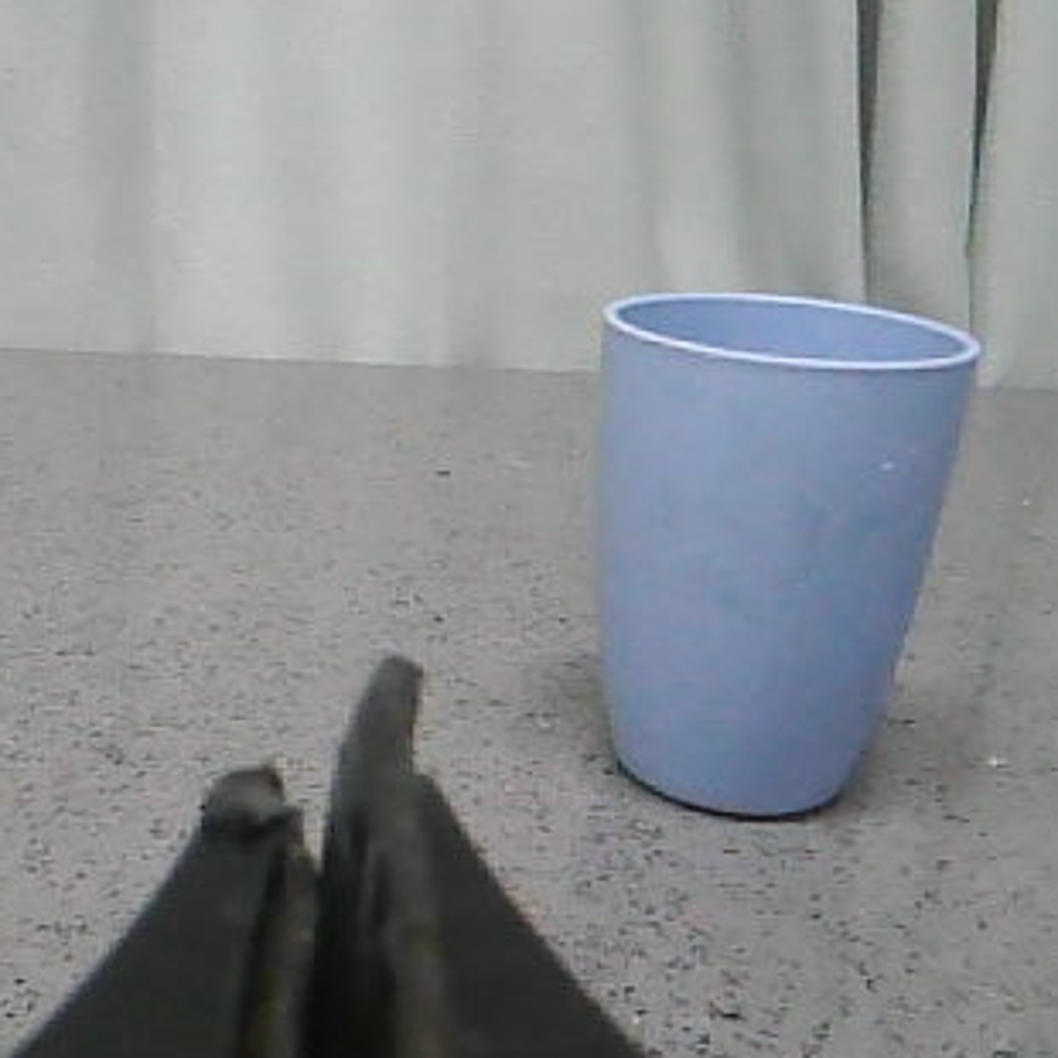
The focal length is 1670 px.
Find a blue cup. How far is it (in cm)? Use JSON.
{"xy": [776, 431], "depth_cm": 33.2}
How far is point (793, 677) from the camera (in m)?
0.35
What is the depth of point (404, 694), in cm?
14.2
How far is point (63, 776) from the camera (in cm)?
37.5
